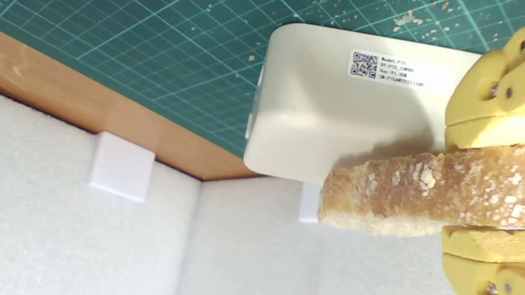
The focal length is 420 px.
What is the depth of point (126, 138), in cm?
52.3
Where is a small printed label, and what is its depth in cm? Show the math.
Position in the image: (396, 70)
Endpoints: (399, 85), (404, 57)
Span in pixels = √((404 - 399)² + (85 - 57)²) = 28 px
Actual span ≈ 1.7 cm
Depth = focal length · actual span / span in pixels = 420 · 1.7 / 28 = 25.5 cm
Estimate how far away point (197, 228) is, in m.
0.609
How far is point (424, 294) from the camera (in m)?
0.379
